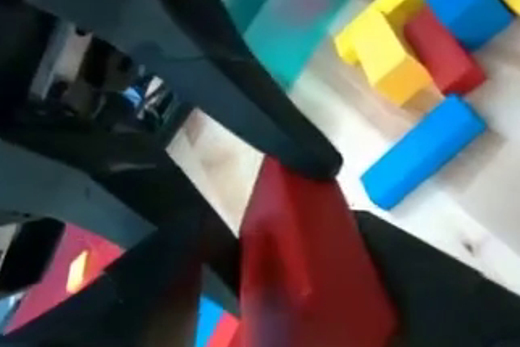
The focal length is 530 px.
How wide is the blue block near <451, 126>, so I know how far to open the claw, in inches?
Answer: Close to 1.0 inches.
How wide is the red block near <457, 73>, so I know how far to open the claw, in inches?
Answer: Close to 0.9 inches.
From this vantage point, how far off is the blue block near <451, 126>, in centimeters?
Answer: The blue block near <451, 126> sits about 28.6 centimeters away.
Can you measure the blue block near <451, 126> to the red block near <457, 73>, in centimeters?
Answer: approx 3.5 centimeters
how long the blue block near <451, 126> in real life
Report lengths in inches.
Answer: Best guess, 2.9 inches.
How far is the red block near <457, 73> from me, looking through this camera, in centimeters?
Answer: It's roughly 29.9 centimeters from the lens.
